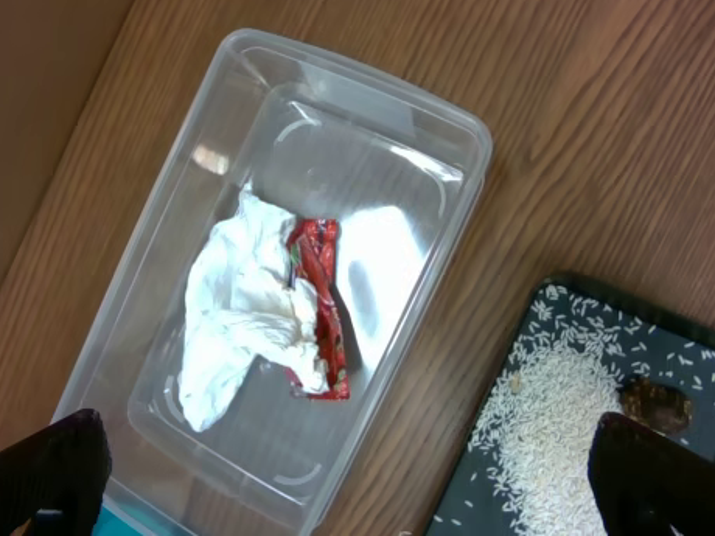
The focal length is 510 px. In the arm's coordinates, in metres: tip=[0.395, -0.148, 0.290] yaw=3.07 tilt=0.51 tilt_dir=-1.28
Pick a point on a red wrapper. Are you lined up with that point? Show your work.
Red wrapper: pixel (311, 243)
Spot straight below the gripper: (424, 317)
Offset right in the image: about -0.084 m
Offset up in the image: about 0.057 m
Image right, in the arm's axes = (cos(yaw), sin(yaw)) = (cos(3.07), sin(3.07)) = (-0.997, 0.072)
Image up, in the arm's axes = (-sin(yaw), cos(yaw)) = (-0.072, -0.997)
Move = offset right * image right + offset up * image up = -0.084 * (-0.997, 0.072) + 0.057 * (-0.072, -0.997) = (0.080, -0.063) m
Goal = tip + move = (0.395, -0.148) + (0.080, -0.063) = (0.475, -0.211) m
Distance to move = sqrt(0.080^2 + (-0.063)^2) = 0.102 m
Lined up (within 0.02 m)? 0.102 >= 0.02, so no
